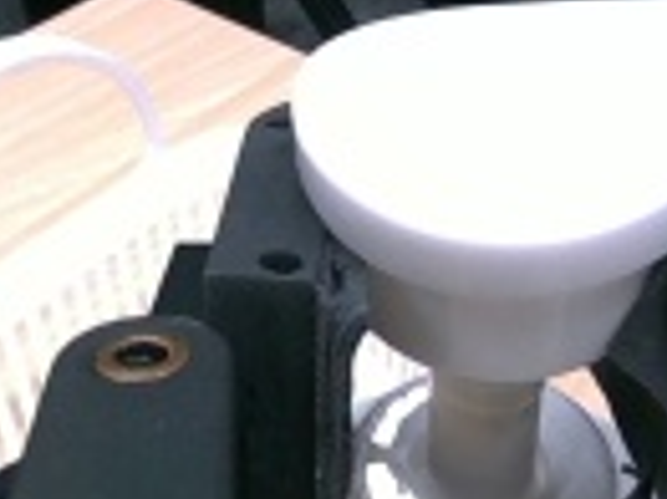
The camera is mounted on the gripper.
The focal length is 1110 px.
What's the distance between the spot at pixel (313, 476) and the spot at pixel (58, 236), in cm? Approx. 23.2 centimetres.
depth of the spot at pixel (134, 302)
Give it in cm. Approx. 34.0 centimetres.
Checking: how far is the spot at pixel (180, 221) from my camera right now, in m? Approx. 0.337 metres.
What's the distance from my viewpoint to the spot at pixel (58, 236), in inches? Approx. 12.0 inches.
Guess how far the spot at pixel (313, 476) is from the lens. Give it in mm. Approx. 86 millimetres.
